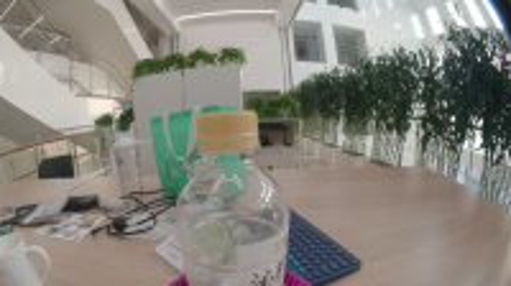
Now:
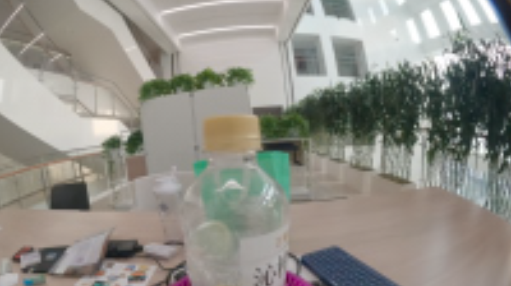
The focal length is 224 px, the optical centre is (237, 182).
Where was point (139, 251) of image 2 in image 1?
[96, 205]
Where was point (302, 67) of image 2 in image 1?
[302, 53]
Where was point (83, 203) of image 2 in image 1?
[67, 172]
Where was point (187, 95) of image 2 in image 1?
[179, 74]
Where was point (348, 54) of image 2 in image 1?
[350, 43]
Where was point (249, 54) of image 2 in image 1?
[248, 38]
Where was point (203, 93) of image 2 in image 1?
[194, 72]
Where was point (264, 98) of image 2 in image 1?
[261, 82]
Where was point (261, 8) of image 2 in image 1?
out of view
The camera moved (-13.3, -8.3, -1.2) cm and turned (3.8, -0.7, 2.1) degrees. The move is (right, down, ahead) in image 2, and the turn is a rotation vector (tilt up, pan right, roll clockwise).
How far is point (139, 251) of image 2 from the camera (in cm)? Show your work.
In image 1: (96, 205)
Lens distortion: too large to triangulate
Depth by eye ≈ 60.8 cm
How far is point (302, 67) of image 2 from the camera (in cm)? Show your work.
In image 1: (302, 53)
Lens distortion: too large to triangulate
Depth by eye ≈ 704.8 cm
